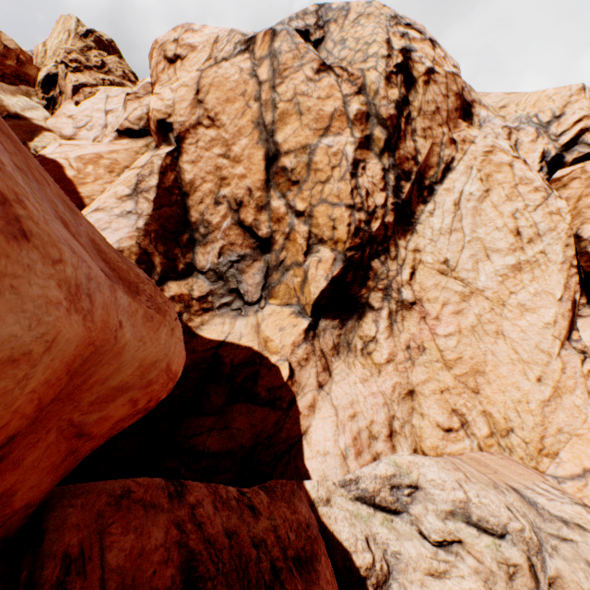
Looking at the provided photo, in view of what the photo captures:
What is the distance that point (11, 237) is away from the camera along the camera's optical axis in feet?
6.72

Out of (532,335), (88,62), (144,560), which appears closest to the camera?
(144,560)

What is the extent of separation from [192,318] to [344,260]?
8.26 meters

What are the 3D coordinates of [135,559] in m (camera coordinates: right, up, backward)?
(-2.79, -4.63, -5.18)

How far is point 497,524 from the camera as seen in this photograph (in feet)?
27.8

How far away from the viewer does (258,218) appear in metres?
15.7

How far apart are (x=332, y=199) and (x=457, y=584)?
14.4 metres

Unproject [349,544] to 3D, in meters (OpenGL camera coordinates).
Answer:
(1.61, -7.33, -8.67)

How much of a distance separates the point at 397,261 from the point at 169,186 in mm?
12869

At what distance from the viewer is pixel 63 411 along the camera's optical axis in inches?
163

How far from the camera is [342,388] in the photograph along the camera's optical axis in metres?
13.5

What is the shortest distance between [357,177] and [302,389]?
33.6ft

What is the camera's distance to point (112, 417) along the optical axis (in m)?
5.66

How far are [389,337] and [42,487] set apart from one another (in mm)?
13309

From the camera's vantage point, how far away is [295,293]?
15172 mm

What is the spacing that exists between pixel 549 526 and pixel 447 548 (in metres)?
3.08

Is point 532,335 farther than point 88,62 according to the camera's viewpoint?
No

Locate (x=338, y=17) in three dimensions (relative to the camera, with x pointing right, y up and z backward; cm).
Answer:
(242, 1538, -1633)

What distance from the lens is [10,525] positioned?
4.80m

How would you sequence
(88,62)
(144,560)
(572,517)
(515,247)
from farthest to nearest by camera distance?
(88,62)
(515,247)
(572,517)
(144,560)

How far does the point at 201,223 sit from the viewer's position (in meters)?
16.7

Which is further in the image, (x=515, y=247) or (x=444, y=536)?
(x=515, y=247)

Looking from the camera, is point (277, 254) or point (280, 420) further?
point (277, 254)
